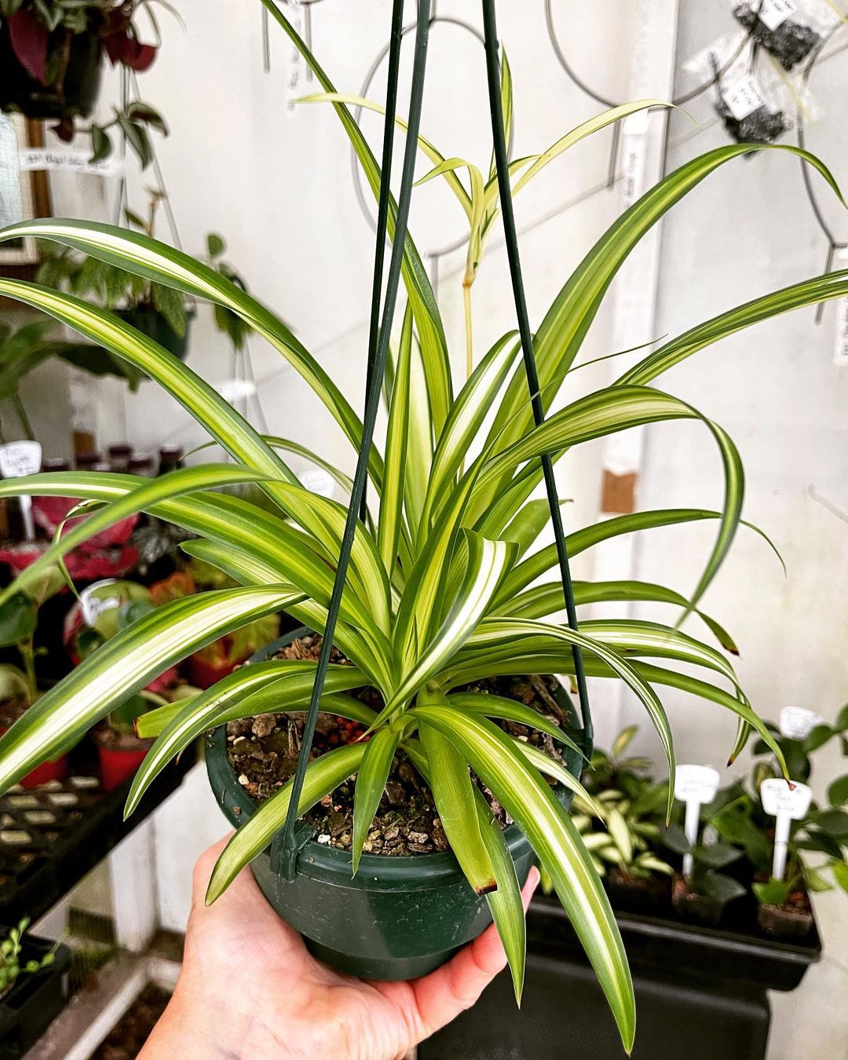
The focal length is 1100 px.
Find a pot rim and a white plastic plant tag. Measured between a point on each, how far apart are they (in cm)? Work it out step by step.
Pot rim: at (326, 851), depth ≈ 50.9 cm
White plastic plant tag: at (694, 798), depth ≈ 84.8 cm
Difference in the image plane ≈ 26.1 cm
Depth difference = 84.8 - 50.9 = 33.9 cm
Straight-line distance = √(difference in the image plane² + depth difference²) = √(26.1² + 33.9²) = 42.8 cm
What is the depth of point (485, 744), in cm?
49.3
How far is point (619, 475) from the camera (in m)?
0.92
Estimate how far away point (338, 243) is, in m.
1.01
